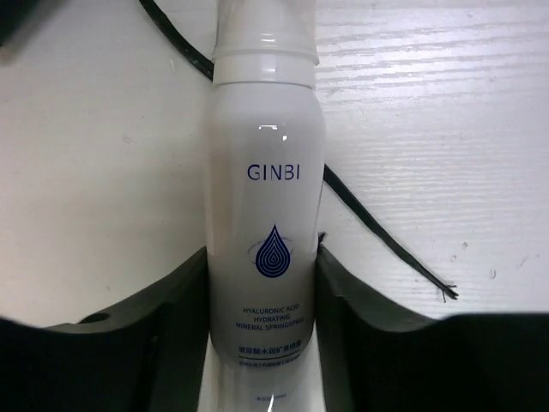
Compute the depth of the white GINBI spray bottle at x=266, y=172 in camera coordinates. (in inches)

4.2 inches from the camera.

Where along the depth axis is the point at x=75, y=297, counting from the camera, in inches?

About 6.7 inches from the camera.

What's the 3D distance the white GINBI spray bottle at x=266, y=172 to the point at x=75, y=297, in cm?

That's roughly 13.0 centimeters.

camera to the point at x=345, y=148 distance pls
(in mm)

About 143 millimeters from the camera.

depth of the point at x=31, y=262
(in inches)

I'd say 6.6 inches.

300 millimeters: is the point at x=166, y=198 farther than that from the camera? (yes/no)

no

